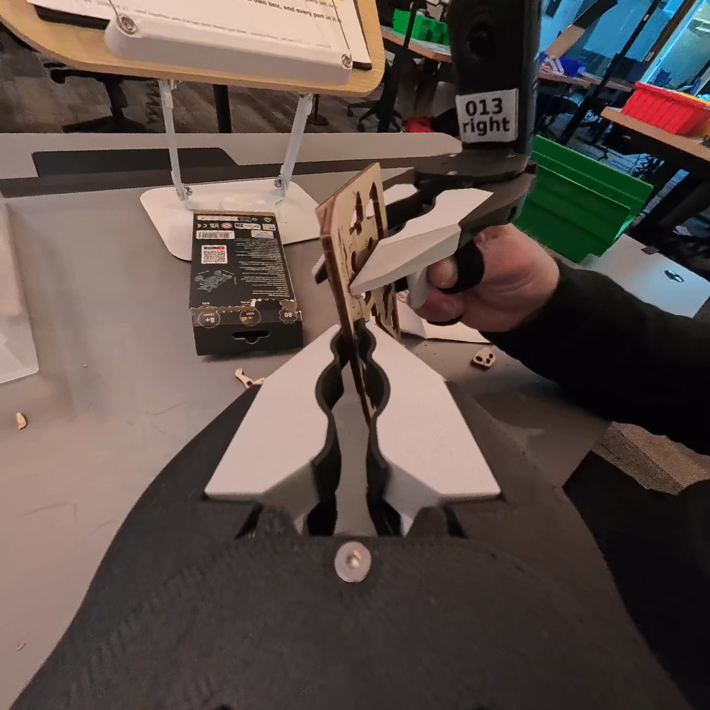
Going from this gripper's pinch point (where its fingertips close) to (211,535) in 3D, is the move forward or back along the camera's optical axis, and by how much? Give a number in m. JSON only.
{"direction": "back", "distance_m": 0.095}

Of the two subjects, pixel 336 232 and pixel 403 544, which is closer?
pixel 403 544

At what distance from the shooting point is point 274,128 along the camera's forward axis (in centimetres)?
250.3

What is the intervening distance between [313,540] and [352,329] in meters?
0.084

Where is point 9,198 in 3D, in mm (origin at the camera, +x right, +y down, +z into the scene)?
(-394, -179, 340)

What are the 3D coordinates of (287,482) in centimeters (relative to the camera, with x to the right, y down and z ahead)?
(-1.5, 2.8, 6.5)

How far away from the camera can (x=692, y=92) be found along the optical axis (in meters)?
4.212

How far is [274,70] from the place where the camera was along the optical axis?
27.8cm

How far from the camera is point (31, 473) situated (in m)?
0.188

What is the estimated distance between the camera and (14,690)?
0.137 m

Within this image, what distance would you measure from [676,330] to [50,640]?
0.472m

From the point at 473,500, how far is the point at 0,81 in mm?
3606

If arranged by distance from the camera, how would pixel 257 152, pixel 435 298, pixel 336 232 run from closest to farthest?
1. pixel 336 232
2. pixel 435 298
3. pixel 257 152

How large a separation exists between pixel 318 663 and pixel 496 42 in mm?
251

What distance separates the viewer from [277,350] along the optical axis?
11.22 inches

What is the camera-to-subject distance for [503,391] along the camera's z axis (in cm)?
30.9

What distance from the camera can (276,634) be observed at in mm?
42

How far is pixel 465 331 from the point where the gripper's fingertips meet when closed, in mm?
240

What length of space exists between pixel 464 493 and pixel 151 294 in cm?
33.6

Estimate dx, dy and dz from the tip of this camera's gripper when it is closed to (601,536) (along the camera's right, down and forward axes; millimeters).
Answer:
(191, 156, 79)

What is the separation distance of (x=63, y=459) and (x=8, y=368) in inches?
2.88

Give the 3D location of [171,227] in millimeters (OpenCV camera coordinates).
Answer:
(-221, -153, 359)

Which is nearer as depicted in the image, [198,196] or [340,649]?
[340,649]

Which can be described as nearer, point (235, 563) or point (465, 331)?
point (235, 563)

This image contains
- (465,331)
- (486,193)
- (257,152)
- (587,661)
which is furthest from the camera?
(257,152)

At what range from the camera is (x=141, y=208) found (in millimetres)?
377

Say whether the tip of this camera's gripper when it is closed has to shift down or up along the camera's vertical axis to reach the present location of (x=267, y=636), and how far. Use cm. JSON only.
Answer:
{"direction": "down", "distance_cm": 5.5}
